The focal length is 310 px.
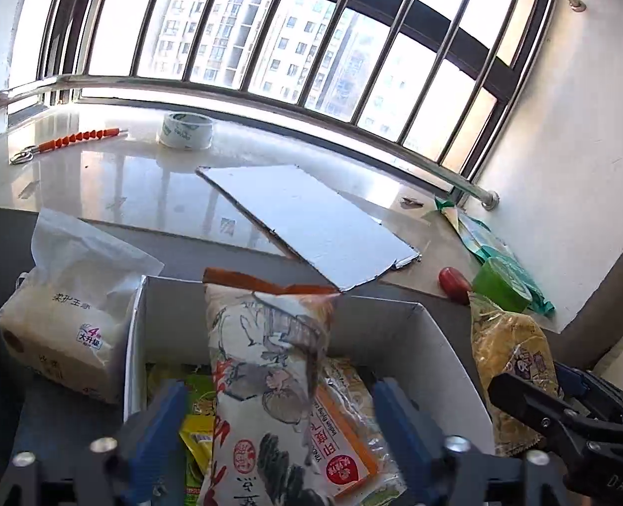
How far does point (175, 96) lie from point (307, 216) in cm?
49.8

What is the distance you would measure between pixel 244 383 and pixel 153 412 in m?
0.035

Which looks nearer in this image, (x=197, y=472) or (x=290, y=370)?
(x=290, y=370)

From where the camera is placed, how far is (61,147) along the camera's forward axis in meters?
0.344

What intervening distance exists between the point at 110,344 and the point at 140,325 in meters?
0.032

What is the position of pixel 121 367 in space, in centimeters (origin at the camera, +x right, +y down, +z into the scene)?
(-15.3, 8.8, 20.0)

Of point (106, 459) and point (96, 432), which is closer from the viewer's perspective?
point (106, 459)

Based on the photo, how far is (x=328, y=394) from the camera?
260 mm

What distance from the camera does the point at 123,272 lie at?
226mm

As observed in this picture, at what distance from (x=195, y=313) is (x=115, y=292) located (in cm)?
7.3

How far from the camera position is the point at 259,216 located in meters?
0.344

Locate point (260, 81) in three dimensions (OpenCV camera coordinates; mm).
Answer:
(-99, -381, 590)

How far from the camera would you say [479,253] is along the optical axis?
1.884 ft

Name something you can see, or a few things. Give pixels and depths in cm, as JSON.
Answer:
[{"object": "white box", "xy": [442, 354], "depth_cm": 28.9}, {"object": "white snack bag", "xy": [269, 434], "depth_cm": 9.0}]

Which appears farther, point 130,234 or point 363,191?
point 363,191

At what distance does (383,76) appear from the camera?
1.997 feet

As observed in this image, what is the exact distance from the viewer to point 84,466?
0.047 metres

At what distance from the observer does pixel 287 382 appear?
104mm
